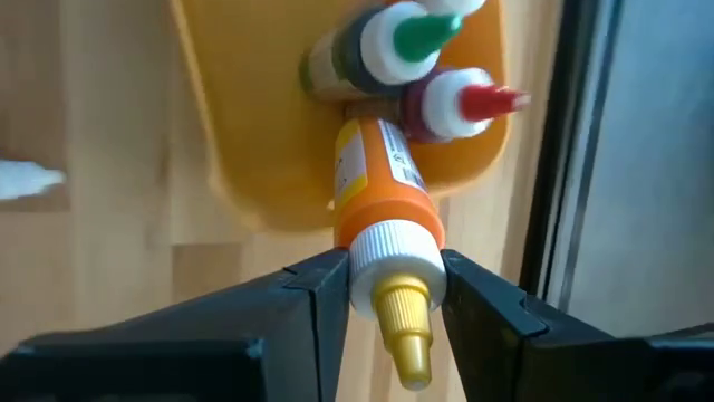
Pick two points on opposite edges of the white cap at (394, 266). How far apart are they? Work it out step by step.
True size ≈ 2.4 cm
Opposite edges: (350, 273), (442, 260)
Size in the image = sqrt((442 - 350)^2 + (273 - 260)^2) = 93 px
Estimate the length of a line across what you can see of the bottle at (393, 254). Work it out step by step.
True size ≈ 2.4 cm
Opposite edges: (350, 255), (439, 253)
Size in the image = sqrt((439 - 350)^2 + (255 - 253)^2) = 89 px
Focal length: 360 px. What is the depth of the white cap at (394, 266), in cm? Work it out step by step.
Depth = focal length * true size / size in the image = 360 * 2.4 / 93 = 9.3 cm
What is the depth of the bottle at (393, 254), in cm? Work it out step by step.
Depth = focal length * true size / size in the image = 360 * 2.4 / 89 = 9.7 cm
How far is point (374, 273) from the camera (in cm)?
9.0
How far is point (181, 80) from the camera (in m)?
0.186
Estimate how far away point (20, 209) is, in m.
0.169
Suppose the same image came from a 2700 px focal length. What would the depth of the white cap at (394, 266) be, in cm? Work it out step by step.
Depth = focal length * true size / size in the image = 2700 * 2.4 / 93 = 69.7 cm
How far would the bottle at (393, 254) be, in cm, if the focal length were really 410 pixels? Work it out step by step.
Depth = focal length * true size / size in the image = 410 * 2.4 / 89 = 11.1 cm
